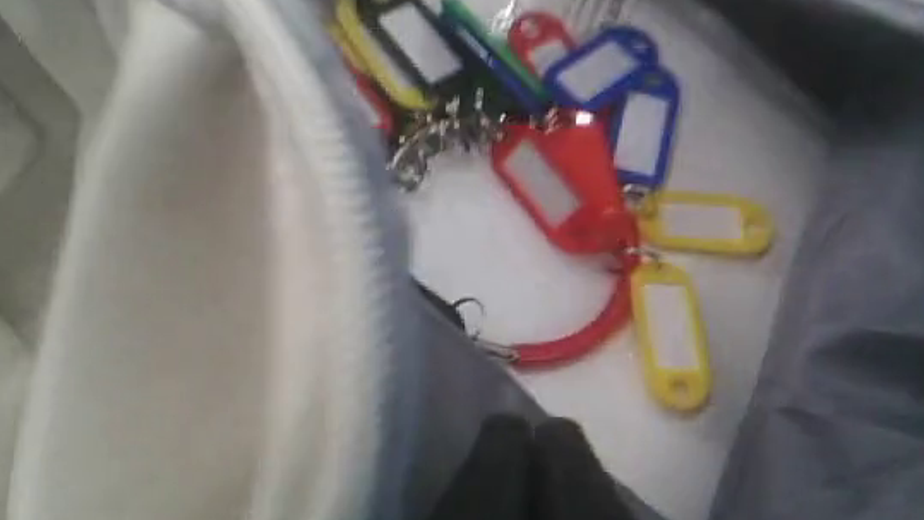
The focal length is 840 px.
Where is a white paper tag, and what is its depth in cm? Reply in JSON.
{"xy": [429, 54], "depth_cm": 25.6}
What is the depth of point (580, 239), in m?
0.252
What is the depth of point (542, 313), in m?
0.246
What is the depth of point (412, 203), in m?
0.249
